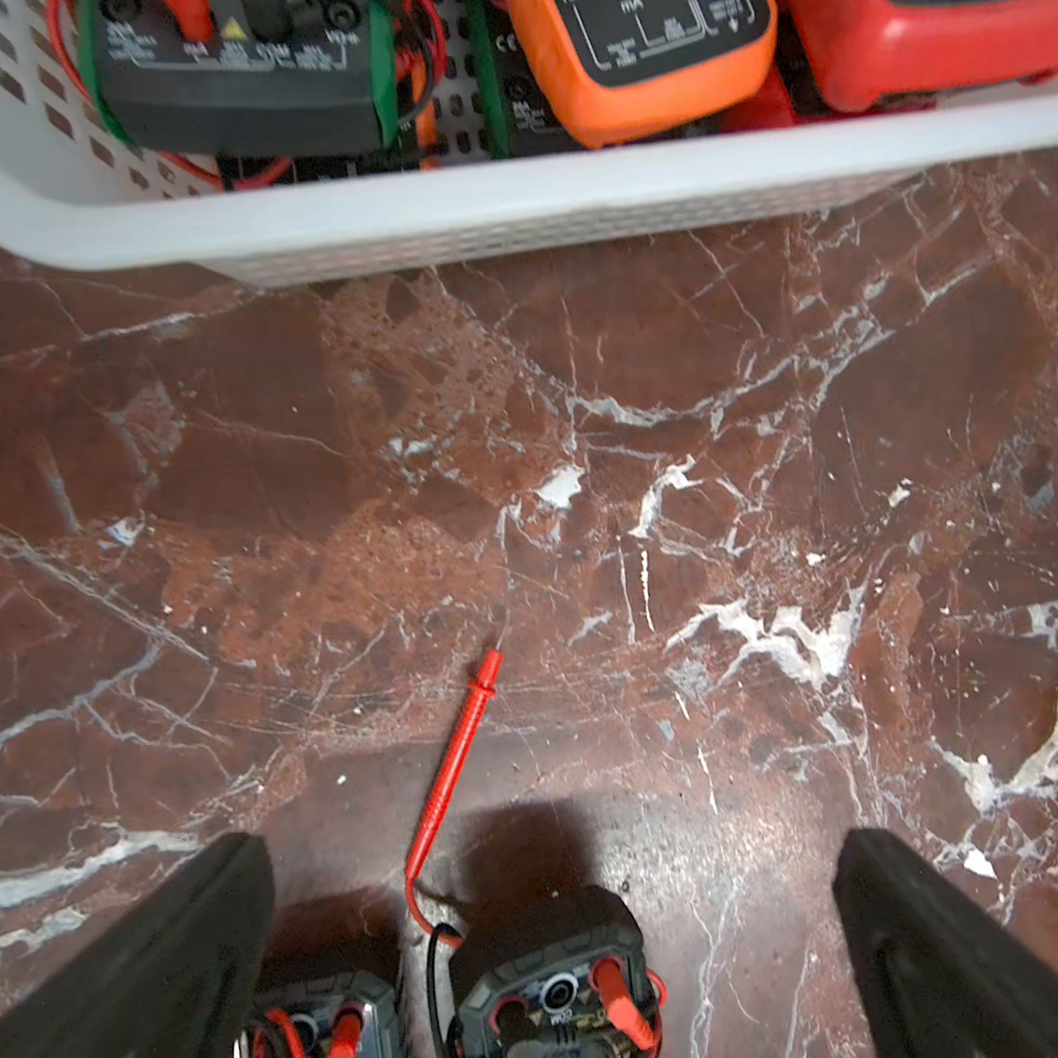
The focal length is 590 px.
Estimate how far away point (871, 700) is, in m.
0.268
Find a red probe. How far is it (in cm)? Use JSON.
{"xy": [482, 689], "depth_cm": 23.5}
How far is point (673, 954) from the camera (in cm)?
24.9
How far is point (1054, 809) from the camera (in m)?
0.277
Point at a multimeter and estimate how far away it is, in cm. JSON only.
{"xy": [641, 68], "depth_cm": 18.0}
